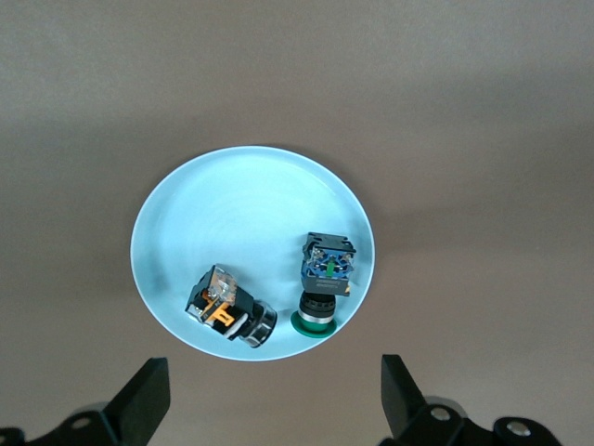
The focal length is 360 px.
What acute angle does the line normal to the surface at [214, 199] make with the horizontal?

87 degrees

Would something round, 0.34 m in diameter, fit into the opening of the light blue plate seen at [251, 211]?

No

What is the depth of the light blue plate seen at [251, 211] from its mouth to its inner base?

0.02 m

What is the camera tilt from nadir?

22 degrees

